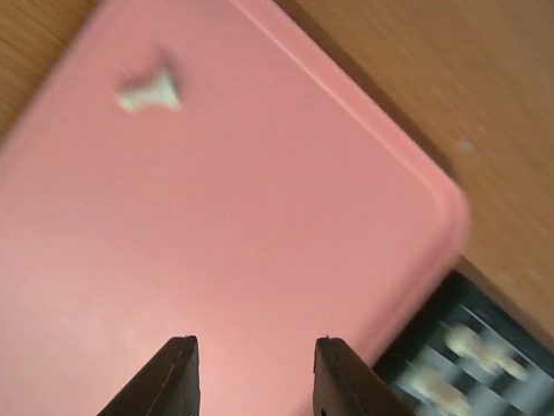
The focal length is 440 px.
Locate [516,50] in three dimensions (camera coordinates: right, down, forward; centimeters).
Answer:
(13.1, -8.6, 24.7)

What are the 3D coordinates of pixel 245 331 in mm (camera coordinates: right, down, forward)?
(-17, 68, 243)

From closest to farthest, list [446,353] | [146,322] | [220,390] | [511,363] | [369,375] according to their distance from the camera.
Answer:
1. [369,375]
2. [146,322]
3. [220,390]
4. [446,353]
5. [511,363]

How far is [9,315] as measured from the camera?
0.20 metres

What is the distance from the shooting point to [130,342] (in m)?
0.22

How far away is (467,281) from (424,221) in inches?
1.98

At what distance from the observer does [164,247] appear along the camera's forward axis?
21.0 centimetres

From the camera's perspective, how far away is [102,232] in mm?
198

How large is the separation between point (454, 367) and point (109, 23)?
281mm

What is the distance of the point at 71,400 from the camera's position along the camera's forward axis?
22.0cm

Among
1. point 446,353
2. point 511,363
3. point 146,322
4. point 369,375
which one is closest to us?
point 369,375

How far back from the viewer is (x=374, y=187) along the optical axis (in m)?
0.24

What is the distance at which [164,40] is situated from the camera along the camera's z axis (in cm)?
18.1

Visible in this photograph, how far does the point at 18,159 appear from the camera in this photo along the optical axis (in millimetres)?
175

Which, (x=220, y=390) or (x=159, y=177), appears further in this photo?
(x=220, y=390)

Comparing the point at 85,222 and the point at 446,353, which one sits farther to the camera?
the point at 446,353

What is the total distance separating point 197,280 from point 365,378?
159mm

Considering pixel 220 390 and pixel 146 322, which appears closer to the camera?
pixel 146 322

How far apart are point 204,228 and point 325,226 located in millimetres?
66

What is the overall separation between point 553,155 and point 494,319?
110 mm

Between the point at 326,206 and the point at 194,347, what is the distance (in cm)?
15.5

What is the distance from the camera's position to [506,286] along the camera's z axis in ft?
1.01

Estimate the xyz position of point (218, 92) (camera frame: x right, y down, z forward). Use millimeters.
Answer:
(-26, -51, 195)
